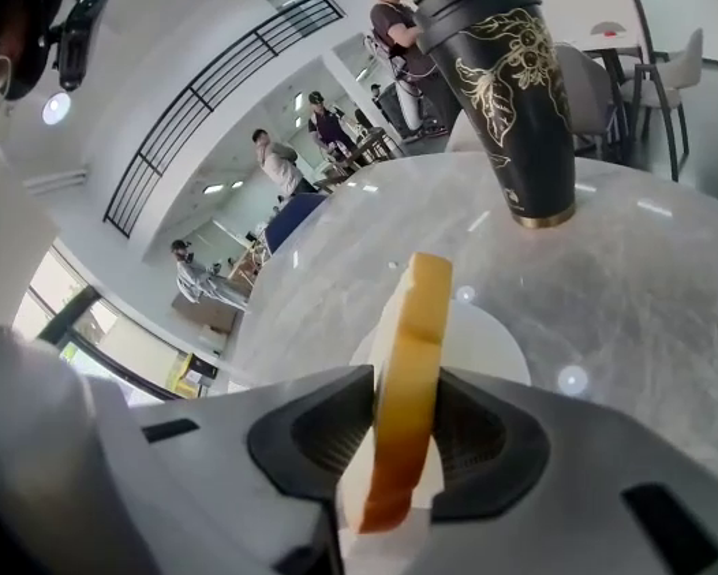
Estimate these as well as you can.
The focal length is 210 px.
Ranking point <519, 171> and point <371, 213> by depth, the farther comes out as point <371, 213>.
The depth of point <352, 421> is 94 mm.
Out of point <317, 413> and point <444, 223>, closest to the camera is point <317, 413>.
Point <370, 265> has a depth from the camera of 299 mm.
